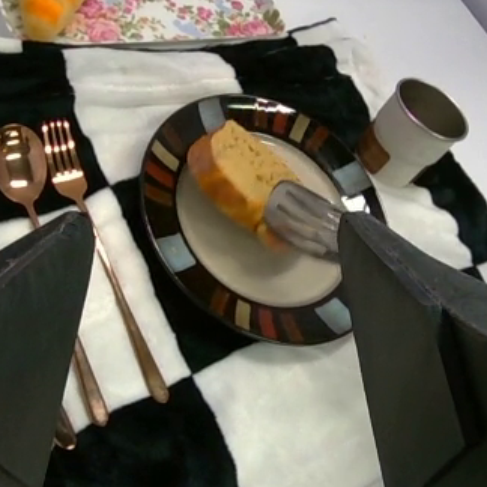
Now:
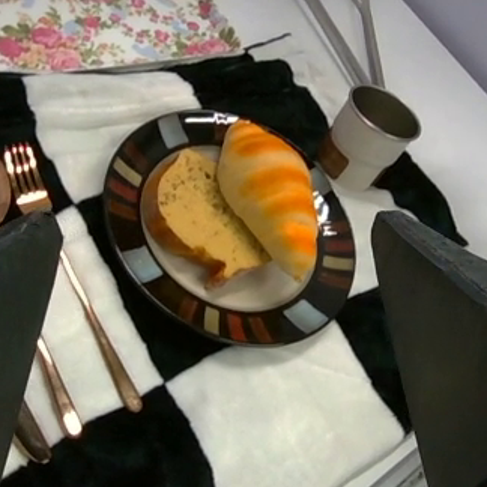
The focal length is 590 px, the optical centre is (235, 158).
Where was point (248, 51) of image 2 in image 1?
[292, 35]
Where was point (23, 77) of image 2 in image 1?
[63, 49]
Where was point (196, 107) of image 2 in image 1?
[237, 91]
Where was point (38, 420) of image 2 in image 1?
[65, 405]
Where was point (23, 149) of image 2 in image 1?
[61, 126]
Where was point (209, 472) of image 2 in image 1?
[233, 469]
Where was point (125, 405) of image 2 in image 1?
[152, 394]
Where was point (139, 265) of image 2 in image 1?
[172, 253]
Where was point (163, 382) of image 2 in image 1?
[190, 374]
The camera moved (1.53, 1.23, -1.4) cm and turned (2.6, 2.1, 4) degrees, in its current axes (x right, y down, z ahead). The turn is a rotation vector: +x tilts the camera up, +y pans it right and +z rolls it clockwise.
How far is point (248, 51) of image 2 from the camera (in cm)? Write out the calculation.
Match in image 1: (292, 35)
Lens distortion: small
Without the rotation = (292, 35) rotated by (-2.6, -2.1, -4) degrees = (262, 60)
Disparity in x = 262 − 248 = 14 px
Pixels from centre = 262 − 235 = 27 px
Depth = (focal length × move right − pixels from centre × move ahead) / disparity = (590 × 1.53 − 27 × (-1.4)) / 14 = (902.7 − (-37.8)) / 14 = 940.5 / 14 = 67.2 cm
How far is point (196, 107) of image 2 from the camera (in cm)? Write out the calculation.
Match in image 1: (237, 91)
Lens distortion: small
Without the rotation = (237, 91) rotated by (-2.6, -2.1, -4) degrees = (212, 119)
Disparity in x = 212 − 196 = 16 px
Pixels from centre = 212 − 235 = -23 px
Depth = (focal length × move right − pixels from centre × move ahead) / disparity = (590 × 1.53 − (-23) × (-1.4)) / 16 = (902.7 − 32.2) / 16 = 870.5 / 16 = 54.4 cm
